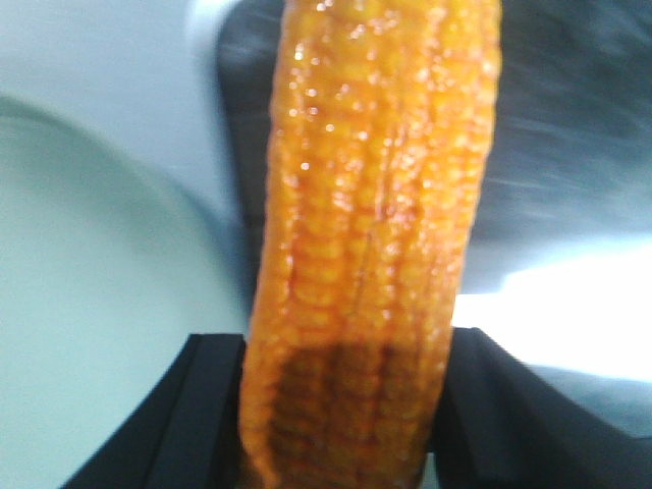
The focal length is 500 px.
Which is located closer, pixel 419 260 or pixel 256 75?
pixel 419 260

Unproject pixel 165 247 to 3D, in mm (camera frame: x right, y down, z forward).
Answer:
(-57, 5, 182)

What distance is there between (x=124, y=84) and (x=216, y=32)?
60mm

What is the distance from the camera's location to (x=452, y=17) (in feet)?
0.27

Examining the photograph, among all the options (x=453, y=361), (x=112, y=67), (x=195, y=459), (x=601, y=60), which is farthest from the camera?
(x=112, y=67)

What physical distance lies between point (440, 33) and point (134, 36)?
133 millimetres

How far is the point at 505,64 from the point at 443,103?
0.207 feet

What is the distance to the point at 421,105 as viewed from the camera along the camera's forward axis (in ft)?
0.27

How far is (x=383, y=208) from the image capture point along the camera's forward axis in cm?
8.4

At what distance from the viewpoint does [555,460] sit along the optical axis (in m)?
0.07

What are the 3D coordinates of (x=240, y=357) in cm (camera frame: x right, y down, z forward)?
(-1.6, 2.4, 9.8)

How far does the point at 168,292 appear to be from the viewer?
188 mm

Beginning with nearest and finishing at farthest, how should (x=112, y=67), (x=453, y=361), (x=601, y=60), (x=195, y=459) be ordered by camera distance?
1. (x=195, y=459)
2. (x=453, y=361)
3. (x=601, y=60)
4. (x=112, y=67)

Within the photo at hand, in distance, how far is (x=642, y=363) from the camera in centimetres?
15.0

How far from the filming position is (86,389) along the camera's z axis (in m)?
0.20

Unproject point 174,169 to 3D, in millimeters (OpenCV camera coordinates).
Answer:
(-54, -23, 185)

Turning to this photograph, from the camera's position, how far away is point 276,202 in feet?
0.28

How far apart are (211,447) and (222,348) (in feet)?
0.08

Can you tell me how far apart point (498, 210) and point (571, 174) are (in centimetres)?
2.1

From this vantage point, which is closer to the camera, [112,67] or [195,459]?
[195,459]

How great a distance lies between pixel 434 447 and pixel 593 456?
0.101 feet

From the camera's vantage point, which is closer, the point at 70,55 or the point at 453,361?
the point at 453,361

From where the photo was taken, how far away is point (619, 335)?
0.491 ft
